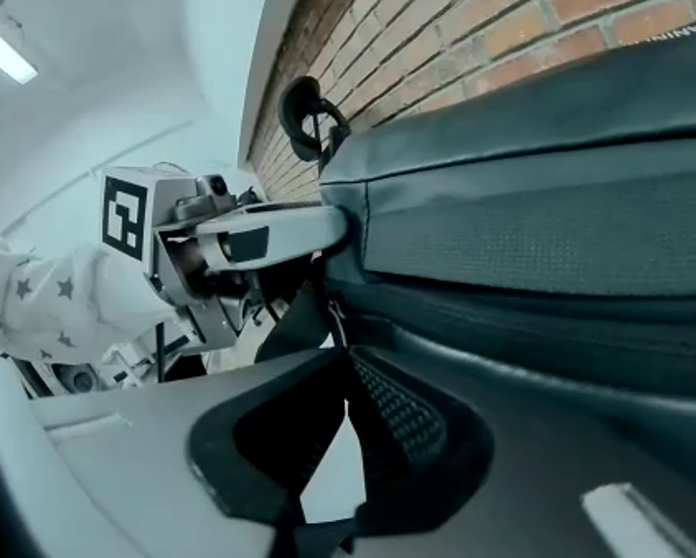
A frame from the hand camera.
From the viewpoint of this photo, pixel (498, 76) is 10.5 inches away.
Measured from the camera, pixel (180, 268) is 6.0 inches away.
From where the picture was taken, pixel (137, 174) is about 5.0 inches away.
